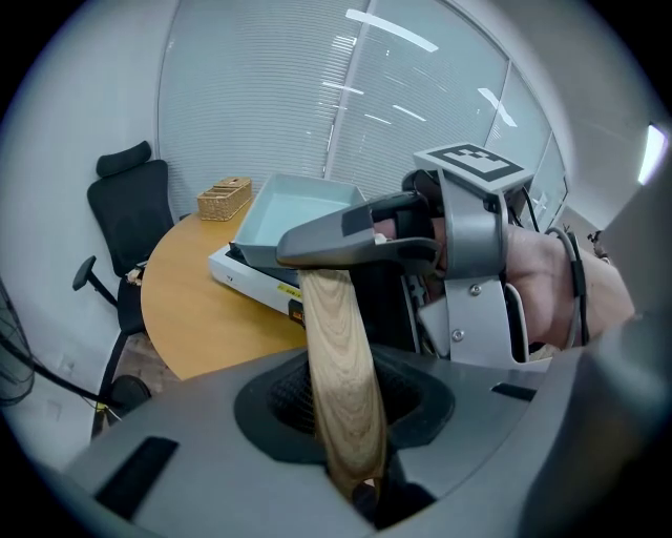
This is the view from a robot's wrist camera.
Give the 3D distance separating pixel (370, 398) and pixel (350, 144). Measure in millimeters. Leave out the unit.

1011

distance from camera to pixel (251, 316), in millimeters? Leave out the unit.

267

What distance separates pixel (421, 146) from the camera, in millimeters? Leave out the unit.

776

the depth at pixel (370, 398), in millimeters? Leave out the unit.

58

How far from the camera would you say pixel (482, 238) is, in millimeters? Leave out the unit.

75

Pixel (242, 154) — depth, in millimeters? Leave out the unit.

668

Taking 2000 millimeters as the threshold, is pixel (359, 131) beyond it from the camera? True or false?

False.

